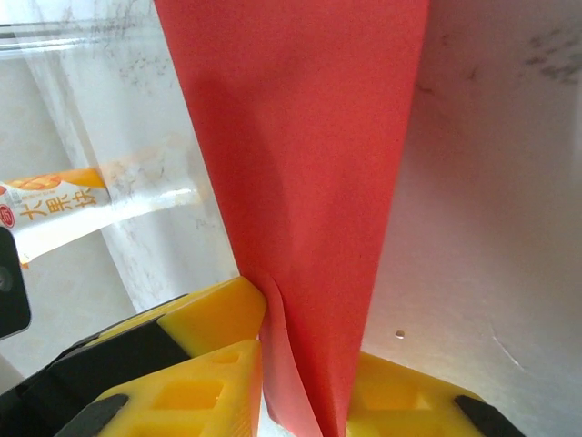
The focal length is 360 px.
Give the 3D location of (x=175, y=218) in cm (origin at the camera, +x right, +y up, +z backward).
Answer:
(-6.5, 0.2, -20.3)

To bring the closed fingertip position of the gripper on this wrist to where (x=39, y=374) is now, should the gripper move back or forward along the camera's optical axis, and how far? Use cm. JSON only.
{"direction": "forward", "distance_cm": 1.8}

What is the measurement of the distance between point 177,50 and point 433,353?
10.7 centimetres

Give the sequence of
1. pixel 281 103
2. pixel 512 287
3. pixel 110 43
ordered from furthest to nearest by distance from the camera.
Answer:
pixel 110 43
pixel 281 103
pixel 512 287

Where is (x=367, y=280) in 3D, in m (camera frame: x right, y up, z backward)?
(0.017, -0.013, -0.079)

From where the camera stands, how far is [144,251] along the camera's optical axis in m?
0.33

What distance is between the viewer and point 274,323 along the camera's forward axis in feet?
0.40

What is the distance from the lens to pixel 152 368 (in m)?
0.11

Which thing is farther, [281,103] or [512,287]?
[281,103]

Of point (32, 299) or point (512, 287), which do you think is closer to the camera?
point (512, 287)

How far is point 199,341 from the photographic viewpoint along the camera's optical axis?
0.370ft

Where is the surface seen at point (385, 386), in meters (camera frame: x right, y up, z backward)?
(0.018, -0.032, -0.070)

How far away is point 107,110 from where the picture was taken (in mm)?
241

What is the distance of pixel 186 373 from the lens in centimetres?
7.1

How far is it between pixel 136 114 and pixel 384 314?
16.9 cm

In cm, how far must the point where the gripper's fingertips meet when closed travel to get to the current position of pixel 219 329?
3.5

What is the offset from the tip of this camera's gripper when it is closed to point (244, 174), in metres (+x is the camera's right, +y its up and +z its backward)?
(-0.014, 0.050, -0.012)

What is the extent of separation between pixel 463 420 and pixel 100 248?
0.68 meters

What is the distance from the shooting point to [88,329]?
23.95 inches

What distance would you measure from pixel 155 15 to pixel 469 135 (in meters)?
0.12

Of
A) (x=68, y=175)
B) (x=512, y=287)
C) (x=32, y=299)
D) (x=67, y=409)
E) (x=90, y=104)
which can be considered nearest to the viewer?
(x=512, y=287)

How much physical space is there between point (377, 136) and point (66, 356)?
11.2 centimetres

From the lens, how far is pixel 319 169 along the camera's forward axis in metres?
0.08

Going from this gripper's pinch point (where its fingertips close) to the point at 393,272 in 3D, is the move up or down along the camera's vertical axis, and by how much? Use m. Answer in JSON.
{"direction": "up", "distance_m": 0.024}

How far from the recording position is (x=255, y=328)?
0.409 feet

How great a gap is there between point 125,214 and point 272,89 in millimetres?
288

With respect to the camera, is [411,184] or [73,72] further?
[73,72]
